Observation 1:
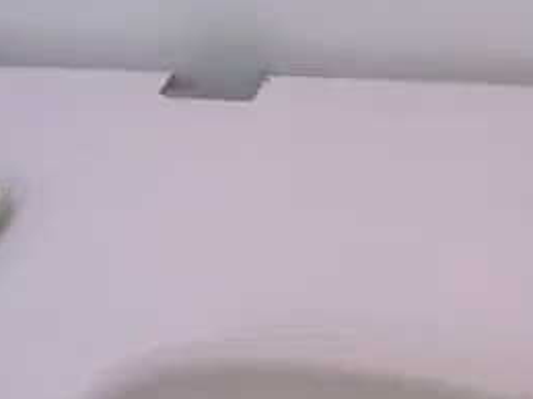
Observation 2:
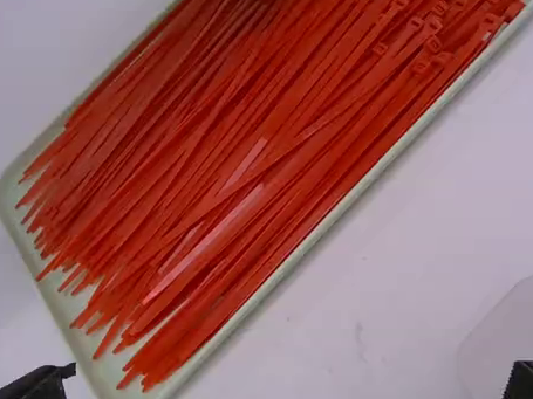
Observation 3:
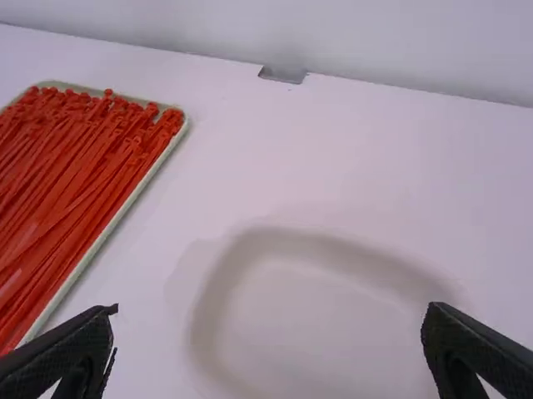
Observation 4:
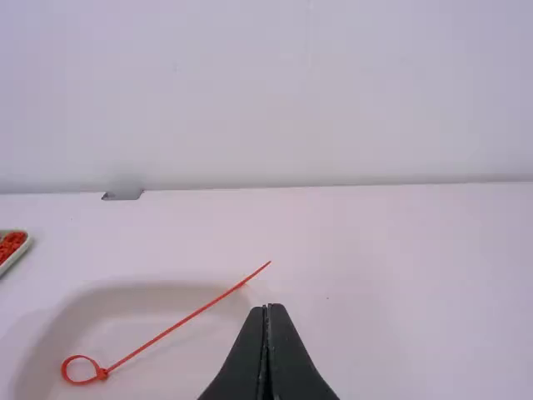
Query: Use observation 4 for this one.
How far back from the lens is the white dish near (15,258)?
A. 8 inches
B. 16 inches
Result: B
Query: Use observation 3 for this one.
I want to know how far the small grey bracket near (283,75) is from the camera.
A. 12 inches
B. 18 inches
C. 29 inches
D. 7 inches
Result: B
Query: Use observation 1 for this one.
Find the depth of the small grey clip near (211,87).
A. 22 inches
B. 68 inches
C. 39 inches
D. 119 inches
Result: A
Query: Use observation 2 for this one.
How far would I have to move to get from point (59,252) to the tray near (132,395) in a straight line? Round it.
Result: 5 inches
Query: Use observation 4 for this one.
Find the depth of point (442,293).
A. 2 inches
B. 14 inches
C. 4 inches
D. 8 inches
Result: B
